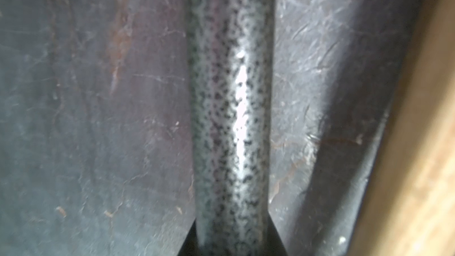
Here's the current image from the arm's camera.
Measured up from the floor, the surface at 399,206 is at 1.3 inches.
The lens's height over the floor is 3.4 inches.
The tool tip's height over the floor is 0.6 inches.
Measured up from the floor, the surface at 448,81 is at 1.2 inches.
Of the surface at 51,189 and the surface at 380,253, the surface at 51,189 is lower.
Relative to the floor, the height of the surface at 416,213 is 1.3 inches.
